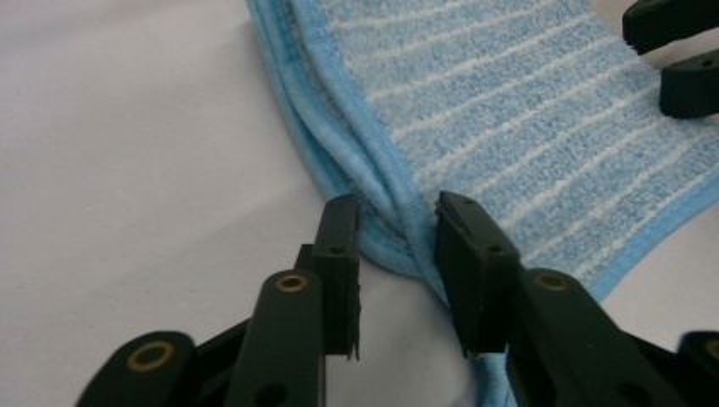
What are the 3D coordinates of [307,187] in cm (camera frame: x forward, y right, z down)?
(12.8, -1.8, -0.6)

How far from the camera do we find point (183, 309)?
0.106m

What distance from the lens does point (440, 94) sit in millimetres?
128

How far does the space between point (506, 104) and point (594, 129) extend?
0.039 m

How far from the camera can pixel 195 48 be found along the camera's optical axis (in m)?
0.143

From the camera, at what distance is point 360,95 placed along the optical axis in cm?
10.7

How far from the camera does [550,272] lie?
72 millimetres

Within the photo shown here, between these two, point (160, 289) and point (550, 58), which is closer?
point (160, 289)

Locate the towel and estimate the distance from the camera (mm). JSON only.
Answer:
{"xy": [524, 119], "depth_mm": 137}

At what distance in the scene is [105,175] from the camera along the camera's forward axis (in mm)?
116

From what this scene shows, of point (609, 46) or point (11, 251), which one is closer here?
point (11, 251)

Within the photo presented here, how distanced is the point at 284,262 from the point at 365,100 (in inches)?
2.18

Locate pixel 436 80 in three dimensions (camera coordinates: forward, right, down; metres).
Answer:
(0.130, 0.027, -0.044)

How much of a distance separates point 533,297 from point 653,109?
13.6 cm

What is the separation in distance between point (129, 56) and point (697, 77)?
20.8 centimetres

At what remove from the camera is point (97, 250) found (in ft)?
0.352

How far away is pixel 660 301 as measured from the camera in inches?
5.44

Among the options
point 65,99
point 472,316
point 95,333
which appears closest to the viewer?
point 472,316
